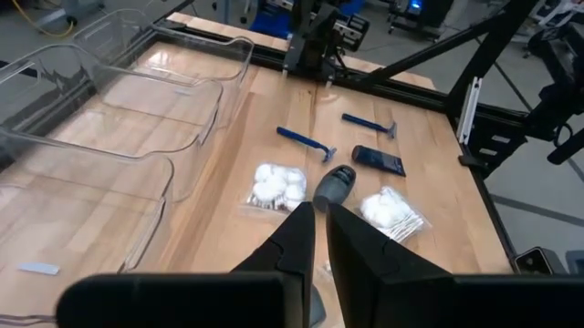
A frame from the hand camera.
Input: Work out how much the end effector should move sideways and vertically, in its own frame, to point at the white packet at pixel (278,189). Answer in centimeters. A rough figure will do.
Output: left by 3 / down by 12
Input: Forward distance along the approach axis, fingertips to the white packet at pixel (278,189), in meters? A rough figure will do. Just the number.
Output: 0.29
